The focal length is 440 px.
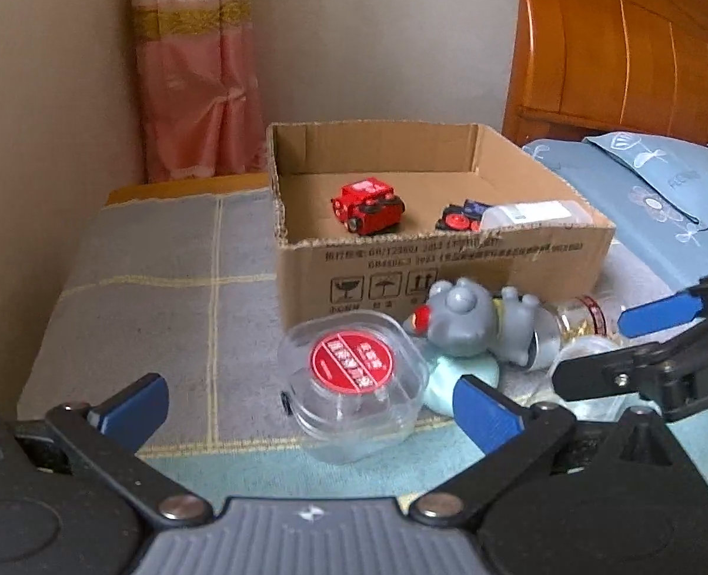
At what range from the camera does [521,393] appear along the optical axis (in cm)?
26.6

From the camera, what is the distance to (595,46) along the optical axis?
938 mm

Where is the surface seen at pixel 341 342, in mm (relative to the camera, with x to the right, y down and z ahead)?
(-7, 30, 238)

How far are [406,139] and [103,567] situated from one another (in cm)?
48.5

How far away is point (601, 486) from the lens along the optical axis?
6.2 centimetres

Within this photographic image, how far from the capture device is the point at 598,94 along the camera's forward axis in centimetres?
100.2

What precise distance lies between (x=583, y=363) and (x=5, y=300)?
0.429 metres

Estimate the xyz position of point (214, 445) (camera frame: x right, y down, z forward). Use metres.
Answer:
(-0.074, 0.087, 0.221)

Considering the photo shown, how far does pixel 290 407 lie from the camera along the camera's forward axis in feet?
0.719

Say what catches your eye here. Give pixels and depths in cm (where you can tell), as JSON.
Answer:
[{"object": "dark blue toy car", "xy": [460, 215], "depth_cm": 34.7}, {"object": "open cardboard box", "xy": [439, 260], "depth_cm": 26.8}, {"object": "red toy truck", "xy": [367, 206], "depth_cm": 34.5}, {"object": "blue cover", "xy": [669, 209], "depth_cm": 80.5}, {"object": "white-labelled bottle", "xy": [530, 215], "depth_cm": 29.2}, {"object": "small clear cup", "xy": [588, 351]}]

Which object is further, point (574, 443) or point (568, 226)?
point (568, 226)

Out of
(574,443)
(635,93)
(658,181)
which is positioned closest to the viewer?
(574,443)

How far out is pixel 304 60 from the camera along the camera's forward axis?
1.003m

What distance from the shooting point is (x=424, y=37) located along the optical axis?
1.026m

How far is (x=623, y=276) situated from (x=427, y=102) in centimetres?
91.7

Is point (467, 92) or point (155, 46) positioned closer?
point (155, 46)

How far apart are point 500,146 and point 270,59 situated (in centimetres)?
76.9

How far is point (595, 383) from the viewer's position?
6.38 inches
